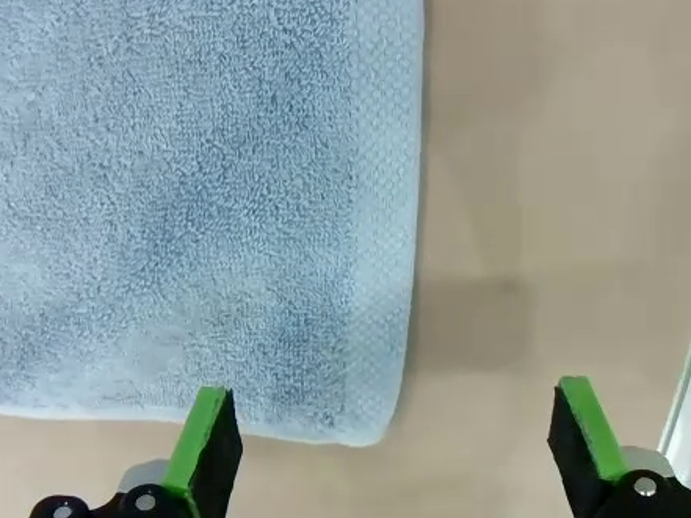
(1) distance camera the point at (x=533, y=398)
Give it in m. Leave out the unit.
Solution: 0.173
(2) distance camera the point at (x=586, y=174)
Give it in m. Leave out the unit.
Solution: 0.143
(3) distance camera the point at (x=331, y=373)
Give it in m. Leave out the unit.
Solution: 0.170
(4) distance camera the point at (x=144, y=155)
Give it in m. Leave out the unit.
Solution: 0.145
(5) distance camera the point at (x=640, y=515)
Give it in m. Leave out the unit.
Solution: 0.084
